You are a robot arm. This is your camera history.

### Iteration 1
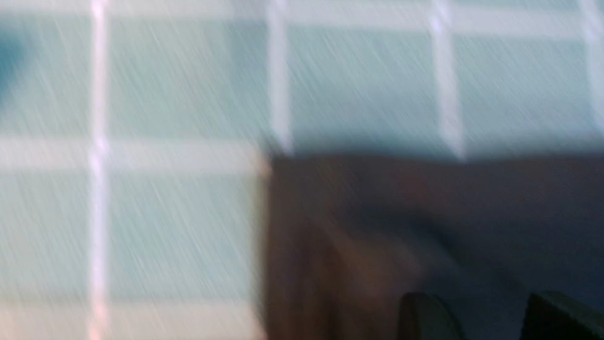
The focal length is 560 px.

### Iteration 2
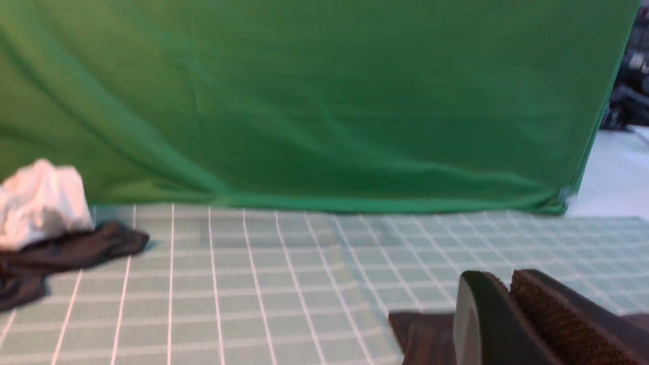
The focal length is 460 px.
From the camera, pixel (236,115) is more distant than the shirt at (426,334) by 11.2 cm.
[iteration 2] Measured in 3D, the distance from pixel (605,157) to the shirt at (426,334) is 99.7 cm.
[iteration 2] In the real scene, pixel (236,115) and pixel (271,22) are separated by 13.1 cm, point to point.
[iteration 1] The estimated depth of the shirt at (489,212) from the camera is 15.5 cm.
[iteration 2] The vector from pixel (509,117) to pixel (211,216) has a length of 49.4 cm.
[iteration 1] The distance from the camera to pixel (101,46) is 15.1 cm.
